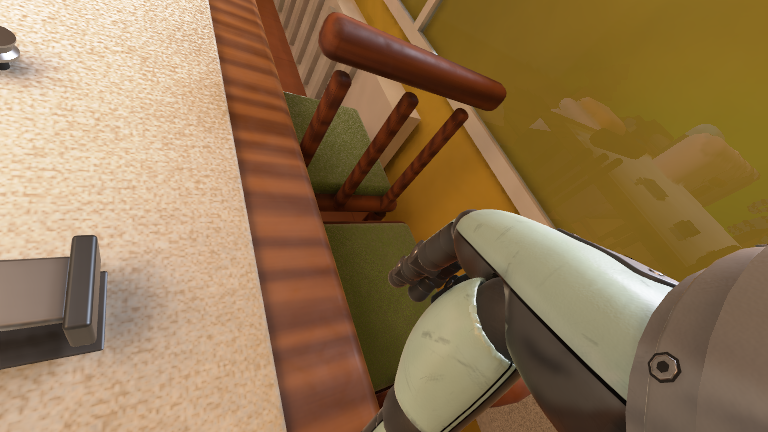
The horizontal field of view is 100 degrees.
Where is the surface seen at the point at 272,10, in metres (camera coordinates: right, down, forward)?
(-0.789, -1.455, 2.288)

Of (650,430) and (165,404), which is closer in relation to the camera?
(650,430)

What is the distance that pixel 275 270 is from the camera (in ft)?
1.233

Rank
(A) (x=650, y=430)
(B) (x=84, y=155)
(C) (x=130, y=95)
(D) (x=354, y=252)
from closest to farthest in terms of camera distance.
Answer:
(A) (x=650, y=430)
(B) (x=84, y=155)
(C) (x=130, y=95)
(D) (x=354, y=252)

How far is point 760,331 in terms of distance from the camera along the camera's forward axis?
0.113ft

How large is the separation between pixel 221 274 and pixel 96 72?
0.985 feet

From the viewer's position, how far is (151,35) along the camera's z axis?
18.57 inches

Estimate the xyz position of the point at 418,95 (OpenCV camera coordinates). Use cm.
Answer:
(14.1, -49.4, 132.5)

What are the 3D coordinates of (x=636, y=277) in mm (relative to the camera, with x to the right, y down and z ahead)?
(52, 13, 66)

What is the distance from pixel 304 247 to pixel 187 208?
5.39 inches

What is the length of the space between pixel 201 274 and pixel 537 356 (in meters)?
0.332

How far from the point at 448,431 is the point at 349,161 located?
0.846 metres

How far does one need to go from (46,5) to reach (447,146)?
1.033 meters

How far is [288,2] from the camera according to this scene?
74.95 inches

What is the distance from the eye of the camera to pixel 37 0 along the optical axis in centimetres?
40.5

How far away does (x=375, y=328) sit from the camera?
0.642 metres

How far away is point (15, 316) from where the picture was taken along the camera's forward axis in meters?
0.201

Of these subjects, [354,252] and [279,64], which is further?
[279,64]

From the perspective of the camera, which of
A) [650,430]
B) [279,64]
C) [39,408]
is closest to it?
[650,430]

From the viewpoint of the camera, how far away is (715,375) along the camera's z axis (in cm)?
3.6

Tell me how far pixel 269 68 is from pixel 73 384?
53.6 centimetres

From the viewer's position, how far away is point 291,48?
194.5 cm

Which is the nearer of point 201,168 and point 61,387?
point 61,387
